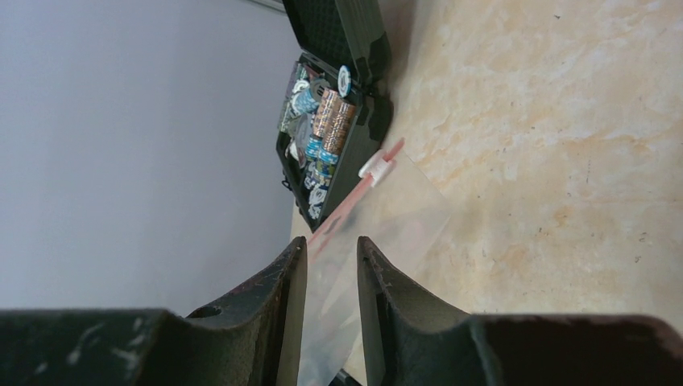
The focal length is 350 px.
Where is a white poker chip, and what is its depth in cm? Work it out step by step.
Pixel: (345, 74)
Opposite edges: (344, 66), (344, 96)
Size in the image = 96 - 66 = 30 px
Actual size ≈ 3.9 cm
Distance = focal length · actual size / size in the image = 350 · 3.9 / 30 = 45.5 cm
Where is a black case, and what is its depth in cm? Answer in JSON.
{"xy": [320, 26], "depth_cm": 53.2}
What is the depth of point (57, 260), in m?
0.617
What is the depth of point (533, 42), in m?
0.276
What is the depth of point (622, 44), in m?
0.218
